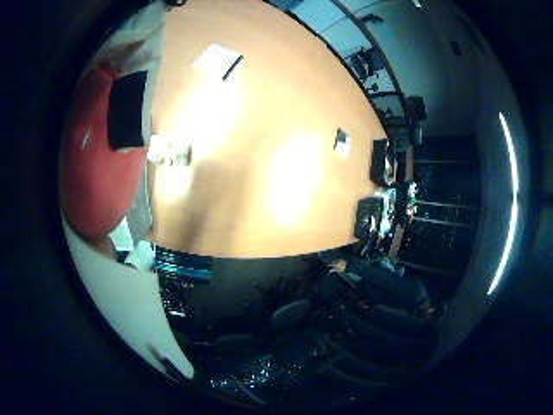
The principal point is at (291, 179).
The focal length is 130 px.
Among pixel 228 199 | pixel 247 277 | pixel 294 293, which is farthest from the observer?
pixel 294 293

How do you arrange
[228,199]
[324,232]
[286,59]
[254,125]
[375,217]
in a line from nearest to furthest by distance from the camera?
[228,199] < [254,125] < [286,59] < [324,232] < [375,217]

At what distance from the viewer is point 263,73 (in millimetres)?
456

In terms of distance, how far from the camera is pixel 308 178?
63.1cm

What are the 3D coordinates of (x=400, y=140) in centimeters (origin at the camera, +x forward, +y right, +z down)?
(221.7, 236.6, -78.2)

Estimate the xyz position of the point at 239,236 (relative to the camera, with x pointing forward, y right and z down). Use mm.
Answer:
(444, -200, 226)

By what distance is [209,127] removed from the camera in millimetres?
367

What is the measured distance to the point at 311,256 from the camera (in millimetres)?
1848

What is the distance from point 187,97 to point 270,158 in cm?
38.2

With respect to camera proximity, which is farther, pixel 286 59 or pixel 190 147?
pixel 286 59

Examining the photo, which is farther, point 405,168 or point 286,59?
point 405,168

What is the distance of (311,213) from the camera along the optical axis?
25.91 inches

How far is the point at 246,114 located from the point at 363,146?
95.6 centimetres

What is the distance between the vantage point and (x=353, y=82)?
2.965ft

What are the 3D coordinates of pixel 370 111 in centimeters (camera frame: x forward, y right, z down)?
(109.9, 80.8, -66.7)

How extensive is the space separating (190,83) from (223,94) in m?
0.13

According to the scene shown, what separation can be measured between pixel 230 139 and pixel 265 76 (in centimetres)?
32.0

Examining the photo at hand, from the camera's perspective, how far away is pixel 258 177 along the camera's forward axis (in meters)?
0.48

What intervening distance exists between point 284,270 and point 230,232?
158.4cm

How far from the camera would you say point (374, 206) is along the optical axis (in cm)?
101.6

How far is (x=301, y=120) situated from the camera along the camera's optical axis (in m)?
0.59

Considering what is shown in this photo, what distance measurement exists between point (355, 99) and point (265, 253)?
1240mm

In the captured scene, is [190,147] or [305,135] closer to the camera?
[190,147]
